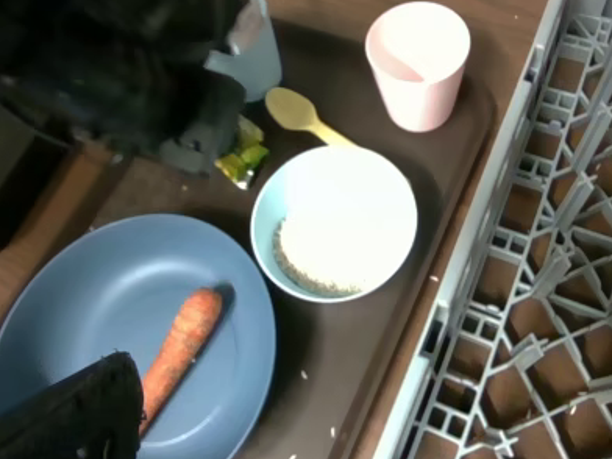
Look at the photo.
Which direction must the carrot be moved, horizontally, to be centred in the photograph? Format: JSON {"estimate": "right"}
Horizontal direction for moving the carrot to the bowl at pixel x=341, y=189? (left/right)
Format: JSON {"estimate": "right"}
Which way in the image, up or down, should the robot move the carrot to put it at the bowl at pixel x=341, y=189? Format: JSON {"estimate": "up"}
